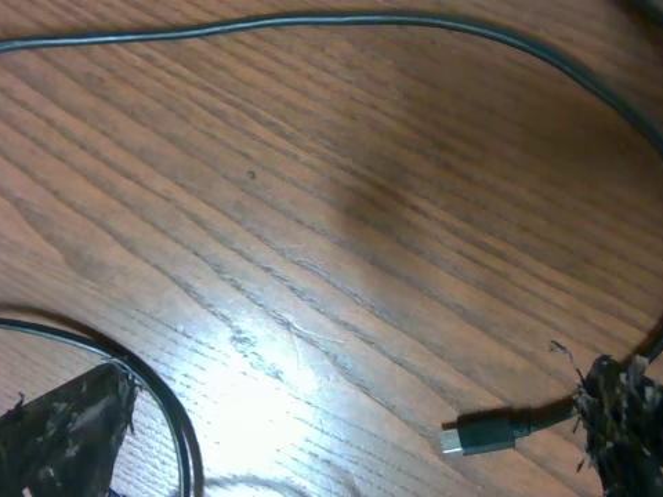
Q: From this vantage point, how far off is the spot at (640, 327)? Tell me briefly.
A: The spot at (640, 327) has a depth from the camera of 16.0 cm.
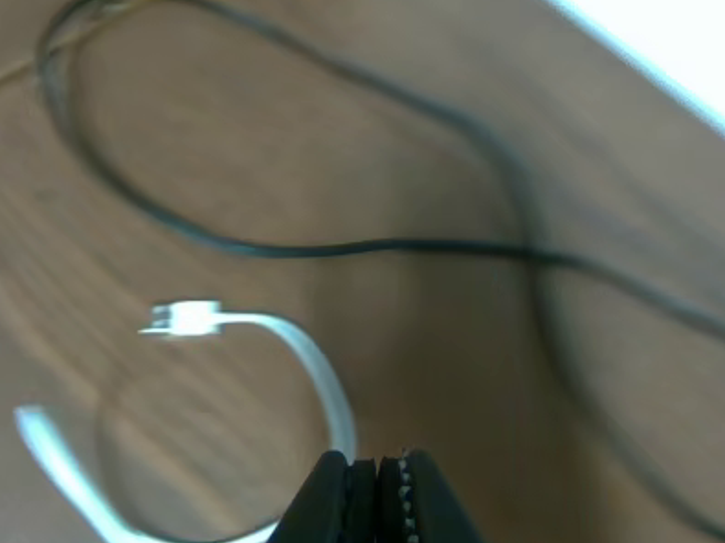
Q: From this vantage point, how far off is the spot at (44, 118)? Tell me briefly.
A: The spot at (44, 118) has a depth from the camera of 28.7 cm.
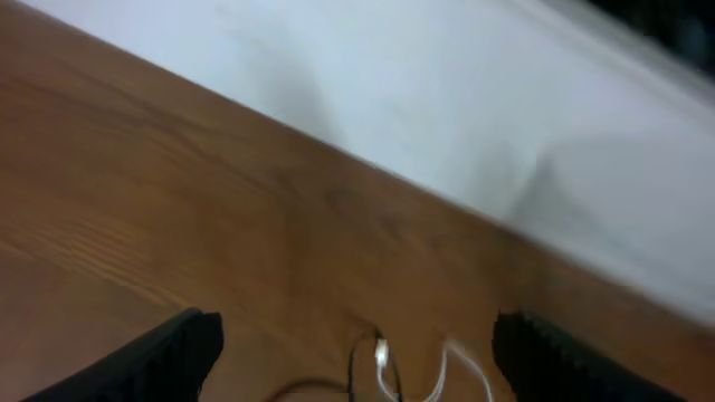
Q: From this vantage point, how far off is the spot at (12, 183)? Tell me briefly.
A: The spot at (12, 183) has a depth from the camera of 46.6 cm.
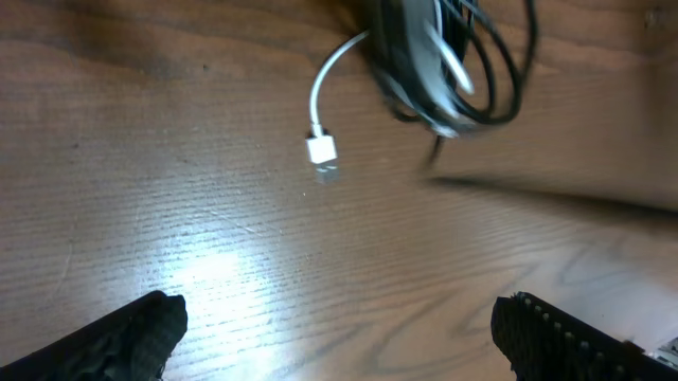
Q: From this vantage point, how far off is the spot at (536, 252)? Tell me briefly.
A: The spot at (536, 252) has a depth from the camera of 33.6 cm.
